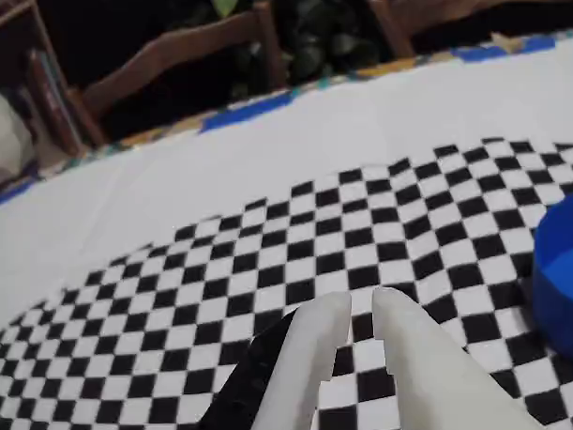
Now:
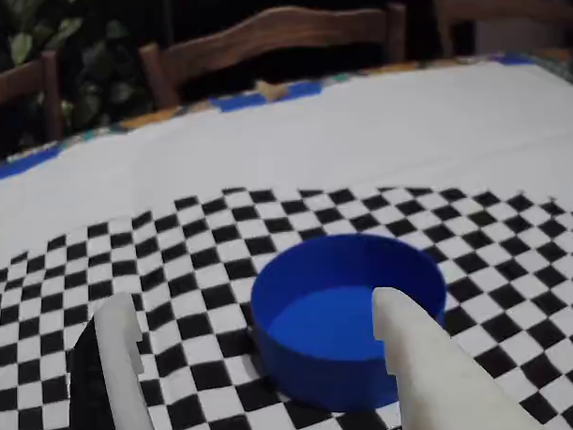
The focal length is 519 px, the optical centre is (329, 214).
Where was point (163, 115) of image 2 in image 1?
[402, 64]
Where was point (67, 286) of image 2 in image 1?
[318, 233]
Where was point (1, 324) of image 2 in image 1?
[234, 272]
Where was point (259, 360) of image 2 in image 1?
[529, 313]
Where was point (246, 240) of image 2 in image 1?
[512, 190]
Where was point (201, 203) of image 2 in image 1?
[461, 151]
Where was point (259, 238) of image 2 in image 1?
[524, 189]
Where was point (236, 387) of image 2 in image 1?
[506, 340]
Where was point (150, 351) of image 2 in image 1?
[417, 301]
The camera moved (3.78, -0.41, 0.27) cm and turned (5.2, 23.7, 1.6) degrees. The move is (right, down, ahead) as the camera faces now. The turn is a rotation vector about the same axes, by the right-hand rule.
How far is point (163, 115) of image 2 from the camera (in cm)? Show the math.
Match in image 1: (402, 64)
Lens distortion: too large to triangulate
Depth ≈ 59.1 cm
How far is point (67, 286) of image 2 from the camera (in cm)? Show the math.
Match in image 1: (318, 233)
Lens distortion: too large to triangulate
Depth ≈ 32.5 cm
